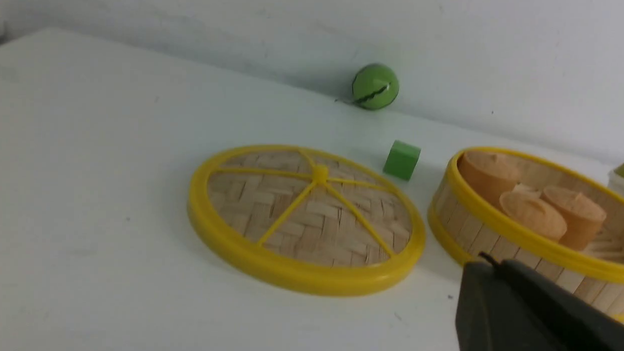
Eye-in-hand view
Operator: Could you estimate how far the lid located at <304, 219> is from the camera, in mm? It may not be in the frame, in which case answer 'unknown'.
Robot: 370
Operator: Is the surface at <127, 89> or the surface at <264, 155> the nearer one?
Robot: surface at <264, 155>
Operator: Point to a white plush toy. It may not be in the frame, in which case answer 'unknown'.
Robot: unknown
